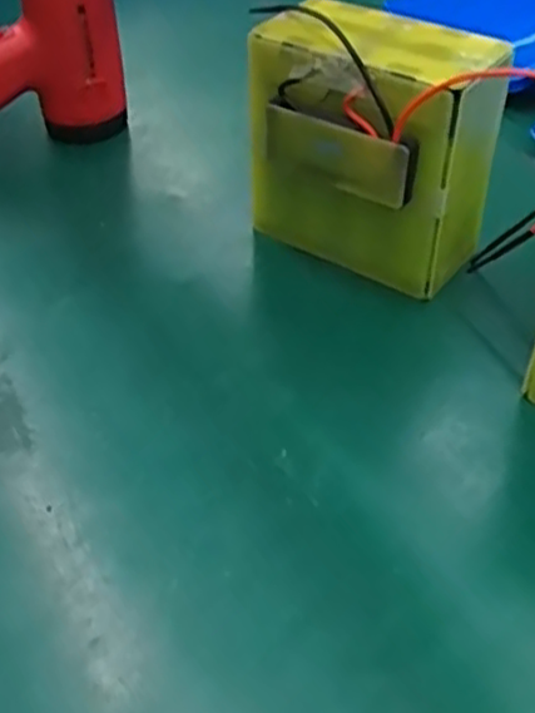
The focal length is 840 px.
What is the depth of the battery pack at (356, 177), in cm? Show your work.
Opposite edges: (383, 10), (383, 284)
Real size ≈ 17.3 cm
Apparent size = 284 − 10 = 274 px
Distance from the camera = focal length × real size ÷ apparent size = 840 × 17.3 ÷ 274 = 53.0 cm
